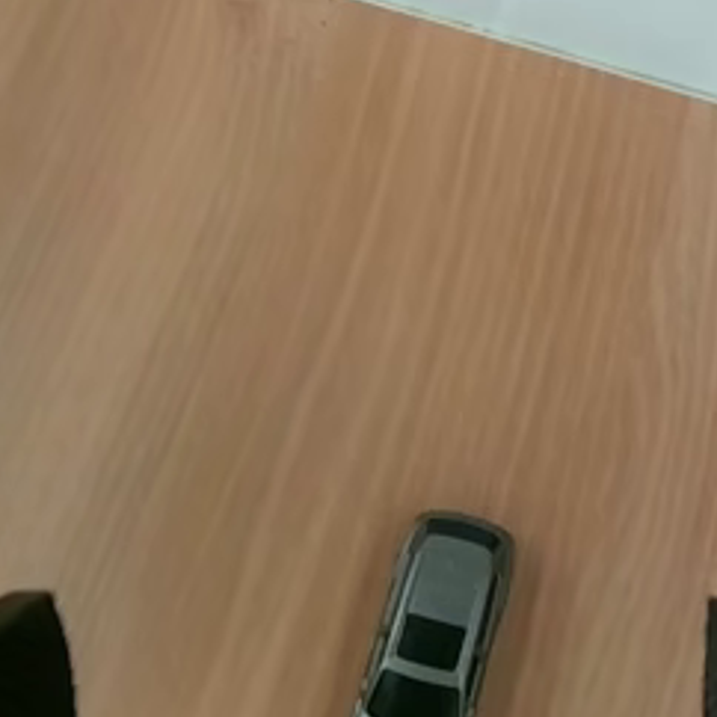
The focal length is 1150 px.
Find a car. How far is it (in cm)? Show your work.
Position in the image: (428, 665)
Opposite edges: (370, 649), (481, 679)
Size in the image = sqrt((481 - 370)^2 + (679 - 649)^2) = 115 px
Real size ≈ 2.5 cm
Distance from the camera = focal length * real size / size in the image = 1150 * 2.5 / 115 = 25.0 cm
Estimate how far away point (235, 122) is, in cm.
31.5
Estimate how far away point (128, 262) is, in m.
0.297
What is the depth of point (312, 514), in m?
0.280
